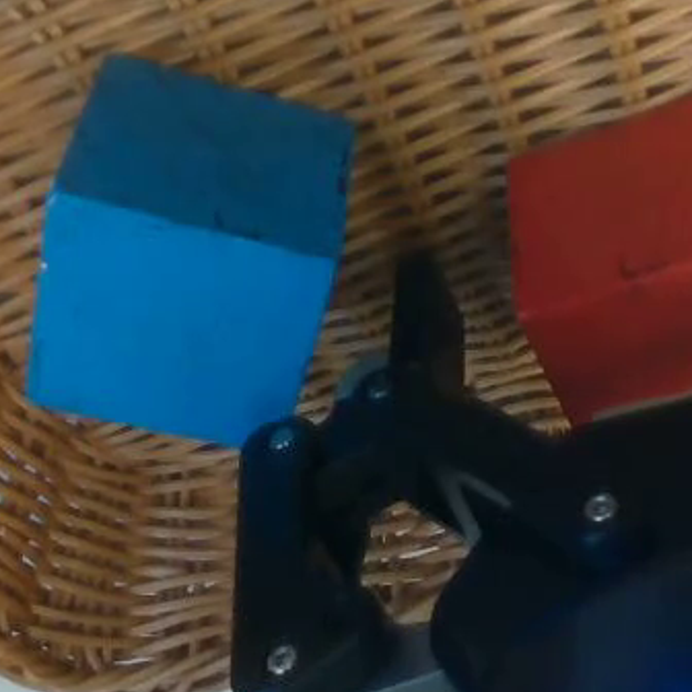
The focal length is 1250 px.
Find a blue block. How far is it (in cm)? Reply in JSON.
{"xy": [196, 206], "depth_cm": 21.6}
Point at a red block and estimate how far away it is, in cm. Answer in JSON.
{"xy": [653, 268], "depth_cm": 22.3}
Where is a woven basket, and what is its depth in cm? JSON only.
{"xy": [474, 7], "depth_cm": 24.4}
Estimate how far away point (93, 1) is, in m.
0.24
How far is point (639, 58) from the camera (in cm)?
25.1
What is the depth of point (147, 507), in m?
0.33
